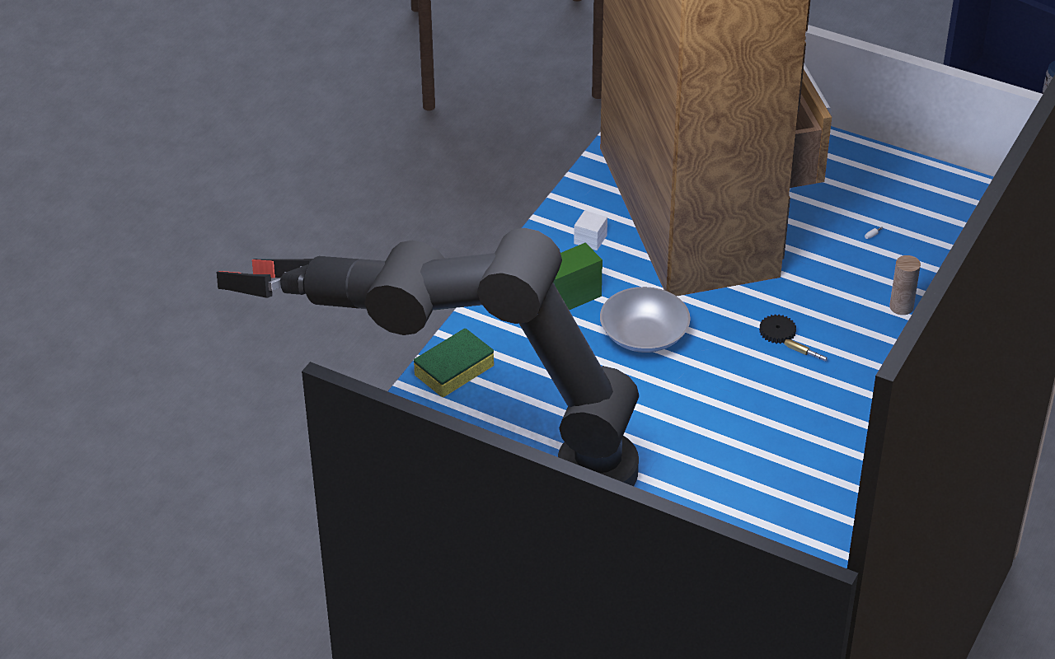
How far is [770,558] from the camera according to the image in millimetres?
2555

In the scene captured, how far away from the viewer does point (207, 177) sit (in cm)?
467.7

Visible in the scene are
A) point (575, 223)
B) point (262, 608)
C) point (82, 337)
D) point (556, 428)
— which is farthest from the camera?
point (82, 337)

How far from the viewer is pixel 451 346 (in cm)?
302.9

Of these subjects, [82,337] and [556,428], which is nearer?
[556,428]

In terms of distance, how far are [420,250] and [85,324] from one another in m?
1.79

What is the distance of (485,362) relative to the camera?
119.02 inches

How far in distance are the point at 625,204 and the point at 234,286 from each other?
729mm

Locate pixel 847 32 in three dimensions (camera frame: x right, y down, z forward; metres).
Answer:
(0.743, -0.690, 5.049)

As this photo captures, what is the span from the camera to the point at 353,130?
479.2 centimetres

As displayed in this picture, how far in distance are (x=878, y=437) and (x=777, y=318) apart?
0.71m

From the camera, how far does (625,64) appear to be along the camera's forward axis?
314.6 centimetres

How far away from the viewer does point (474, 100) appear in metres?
4.87

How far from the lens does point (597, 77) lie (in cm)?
482.9

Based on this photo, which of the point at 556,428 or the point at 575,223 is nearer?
the point at 556,428

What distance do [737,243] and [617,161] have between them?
0.926 feet

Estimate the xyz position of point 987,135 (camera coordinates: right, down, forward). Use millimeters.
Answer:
(704, -297, 3334)
